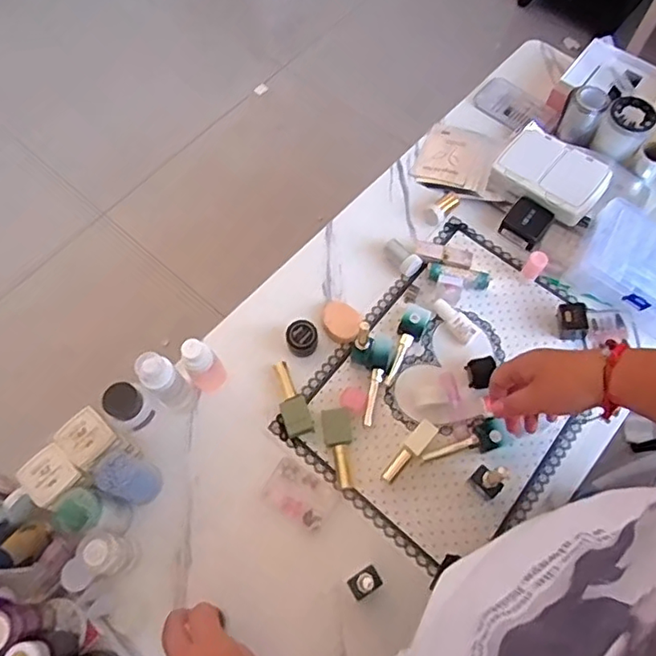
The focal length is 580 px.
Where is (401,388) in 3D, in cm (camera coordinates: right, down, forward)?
(9.0, 6.9, 71.0)

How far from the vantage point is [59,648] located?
22.15 inches

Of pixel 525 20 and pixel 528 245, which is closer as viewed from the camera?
pixel 528 245

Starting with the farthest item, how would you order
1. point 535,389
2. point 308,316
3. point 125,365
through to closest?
point 125,365, point 308,316, point 535,389

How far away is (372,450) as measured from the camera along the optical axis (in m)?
0.694

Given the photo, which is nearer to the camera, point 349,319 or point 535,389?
point 535,389

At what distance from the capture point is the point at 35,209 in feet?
7.090

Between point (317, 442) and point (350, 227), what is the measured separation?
0.986 ft

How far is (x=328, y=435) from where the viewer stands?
0.693 meters

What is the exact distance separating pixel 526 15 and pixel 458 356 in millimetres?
1832

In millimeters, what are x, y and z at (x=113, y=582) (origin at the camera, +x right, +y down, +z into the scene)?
(-219, 257, 633)

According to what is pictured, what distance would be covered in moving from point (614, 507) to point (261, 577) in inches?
14.67

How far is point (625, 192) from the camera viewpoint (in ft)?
2.603

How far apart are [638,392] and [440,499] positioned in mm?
258

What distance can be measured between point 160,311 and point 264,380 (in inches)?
33.56

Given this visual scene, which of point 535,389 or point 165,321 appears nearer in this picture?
point 535,389

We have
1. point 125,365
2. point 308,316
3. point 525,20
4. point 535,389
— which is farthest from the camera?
point 525,20

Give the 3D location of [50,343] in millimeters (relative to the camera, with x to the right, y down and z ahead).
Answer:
(-623, 28, 1323)

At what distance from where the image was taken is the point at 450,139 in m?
0.839

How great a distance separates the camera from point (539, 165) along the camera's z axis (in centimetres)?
76.2

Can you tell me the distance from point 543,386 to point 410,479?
206mm

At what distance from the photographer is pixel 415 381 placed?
710 millimetres

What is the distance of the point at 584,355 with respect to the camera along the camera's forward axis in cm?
54.5
